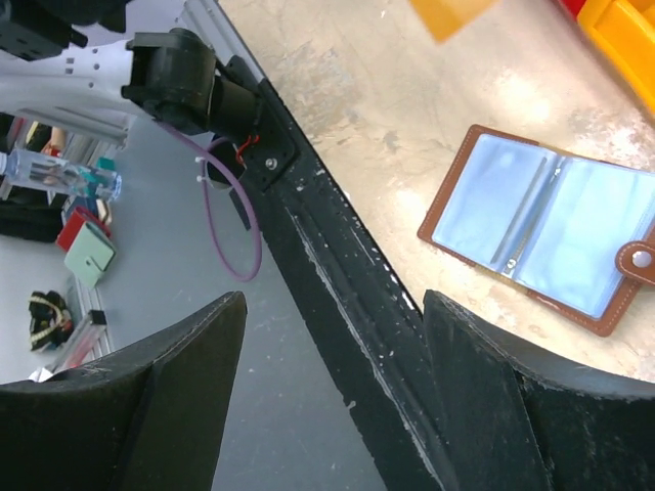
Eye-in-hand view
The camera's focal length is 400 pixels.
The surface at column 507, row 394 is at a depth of 77 millimetres.
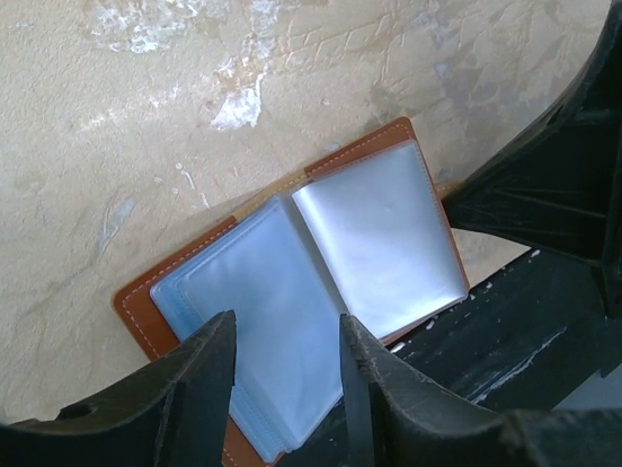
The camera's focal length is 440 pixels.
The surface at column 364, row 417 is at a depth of 83 millimetres.
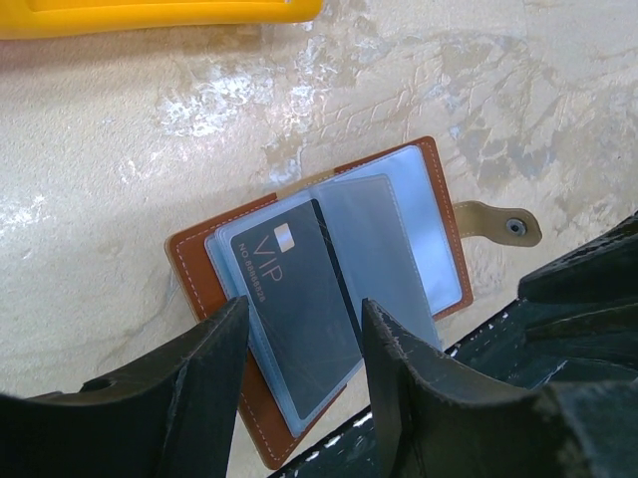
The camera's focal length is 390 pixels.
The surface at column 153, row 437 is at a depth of 62 millimetres.
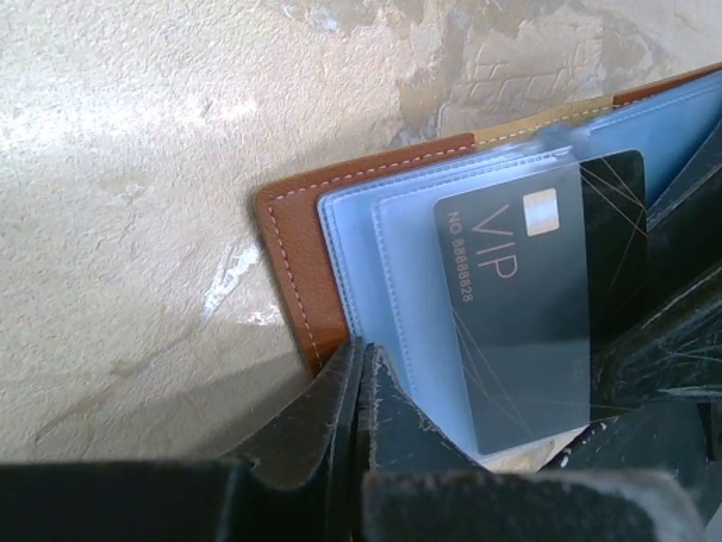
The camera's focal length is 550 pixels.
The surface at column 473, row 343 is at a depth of 153 millimetres.
